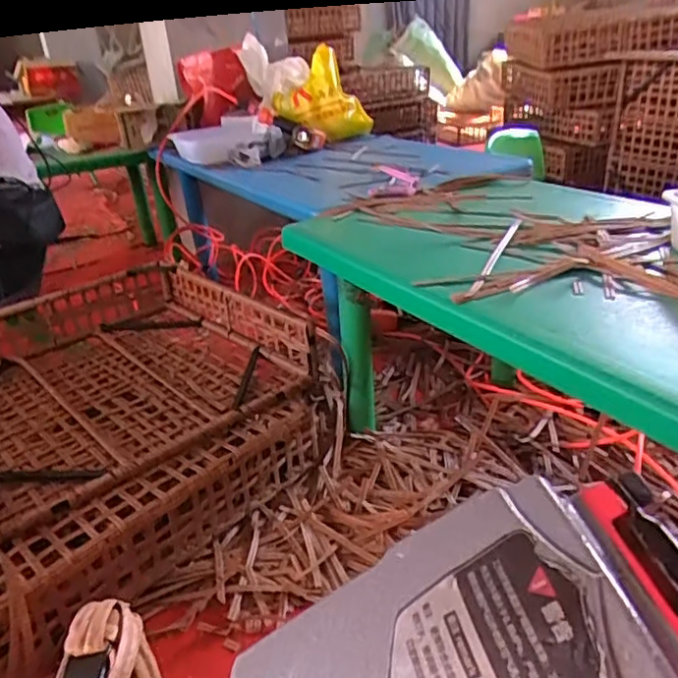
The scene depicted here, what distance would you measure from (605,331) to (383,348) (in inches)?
39.74

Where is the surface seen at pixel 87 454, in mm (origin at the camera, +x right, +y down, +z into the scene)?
(-446, 205, 1098)

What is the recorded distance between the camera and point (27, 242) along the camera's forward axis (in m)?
1.511

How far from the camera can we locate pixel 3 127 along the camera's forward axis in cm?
145.3

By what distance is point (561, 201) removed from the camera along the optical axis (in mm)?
1107

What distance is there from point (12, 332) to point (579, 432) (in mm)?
1297

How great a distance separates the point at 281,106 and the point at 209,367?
34.41 inches

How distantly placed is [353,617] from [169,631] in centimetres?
94.4

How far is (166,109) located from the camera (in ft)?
6.320

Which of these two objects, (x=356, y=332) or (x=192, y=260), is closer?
(x=356, y=332)

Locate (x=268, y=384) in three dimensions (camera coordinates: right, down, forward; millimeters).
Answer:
(-144, 94, 1268)

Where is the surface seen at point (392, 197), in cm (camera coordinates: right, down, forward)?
(10.5, -27.9, 121.5)

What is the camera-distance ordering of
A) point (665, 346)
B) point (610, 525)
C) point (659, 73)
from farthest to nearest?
1. point (659, 73)
2. point (665, 346)
3. point (610, 525)

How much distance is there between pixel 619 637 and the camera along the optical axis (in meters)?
0.111

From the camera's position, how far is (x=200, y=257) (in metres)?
2.222

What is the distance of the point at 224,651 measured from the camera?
0.915 meters

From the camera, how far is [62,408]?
1.241 meters

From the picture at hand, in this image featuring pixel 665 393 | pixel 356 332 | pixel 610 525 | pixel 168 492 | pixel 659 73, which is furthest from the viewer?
pixel 659 73

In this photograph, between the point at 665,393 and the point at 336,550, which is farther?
the point at 336,550

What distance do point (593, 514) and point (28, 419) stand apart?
127.9 centimetres

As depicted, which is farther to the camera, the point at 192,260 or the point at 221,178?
the point at 192,260

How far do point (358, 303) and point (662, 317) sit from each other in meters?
0.549

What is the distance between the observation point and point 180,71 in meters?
2.072
